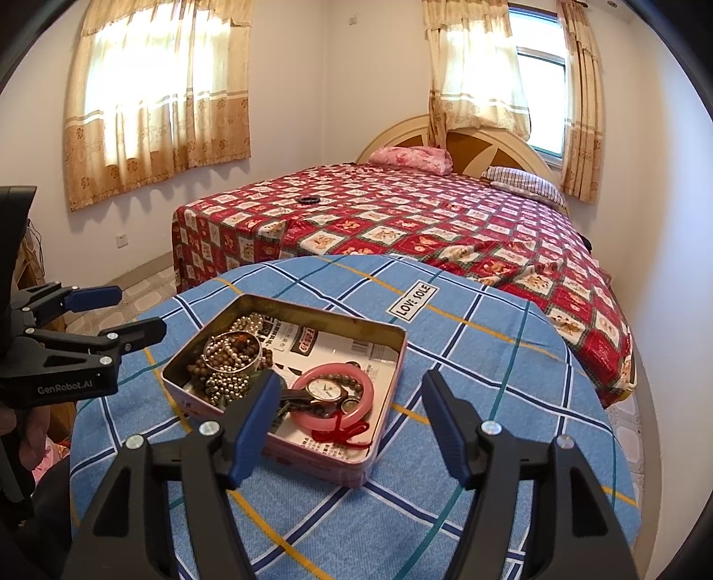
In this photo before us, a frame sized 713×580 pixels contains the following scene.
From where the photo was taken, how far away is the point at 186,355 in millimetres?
235

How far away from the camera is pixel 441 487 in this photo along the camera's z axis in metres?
0.167

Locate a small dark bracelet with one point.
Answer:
(310, 200)

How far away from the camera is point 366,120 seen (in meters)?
2.178

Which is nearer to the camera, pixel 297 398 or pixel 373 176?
pixel 297 398

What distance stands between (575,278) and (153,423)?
2.705 ft

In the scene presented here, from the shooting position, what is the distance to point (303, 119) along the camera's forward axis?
2.228m

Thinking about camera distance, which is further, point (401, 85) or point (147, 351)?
point (401, 85)

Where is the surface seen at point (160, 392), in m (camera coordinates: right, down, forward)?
(-0.198, 0.093, 0.227)

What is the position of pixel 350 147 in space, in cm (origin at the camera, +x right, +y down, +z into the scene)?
(1.9, -157.6, 242.2)

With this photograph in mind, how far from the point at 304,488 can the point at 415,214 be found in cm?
74.3

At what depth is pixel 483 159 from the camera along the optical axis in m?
1.782

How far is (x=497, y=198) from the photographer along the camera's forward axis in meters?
1.251

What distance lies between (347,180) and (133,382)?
1329 mm

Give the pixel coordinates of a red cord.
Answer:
(343, 435)

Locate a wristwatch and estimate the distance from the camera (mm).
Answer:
(328, 391), 238 mm

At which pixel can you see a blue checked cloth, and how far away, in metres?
(490, 357), 0.279 metres

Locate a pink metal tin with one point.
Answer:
[392,357]

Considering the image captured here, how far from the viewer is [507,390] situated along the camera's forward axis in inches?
9.42

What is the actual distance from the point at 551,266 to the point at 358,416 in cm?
55.9

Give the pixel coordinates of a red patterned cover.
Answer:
(424, 223)

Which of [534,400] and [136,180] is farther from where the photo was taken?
[136,180]

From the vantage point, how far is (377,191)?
3.489 ft
